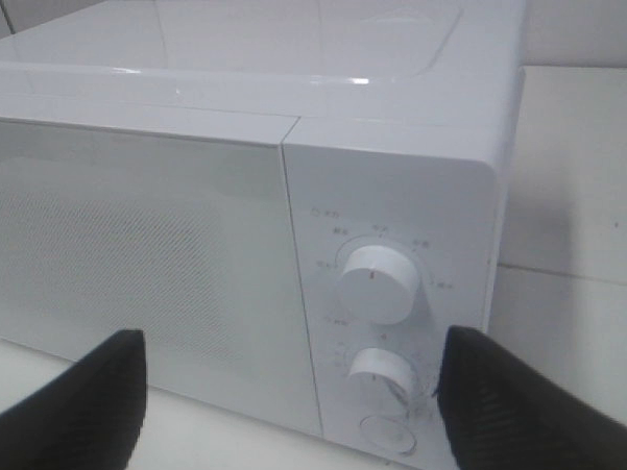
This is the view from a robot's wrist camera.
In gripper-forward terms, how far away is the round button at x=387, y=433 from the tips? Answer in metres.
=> 0.17 m ahead.
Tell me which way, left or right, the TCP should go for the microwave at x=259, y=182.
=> Left.
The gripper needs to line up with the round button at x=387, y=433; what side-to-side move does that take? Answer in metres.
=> Approximately 0.06 m to the right.
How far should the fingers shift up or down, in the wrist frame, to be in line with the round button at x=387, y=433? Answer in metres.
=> Looks like 0.17 m down.
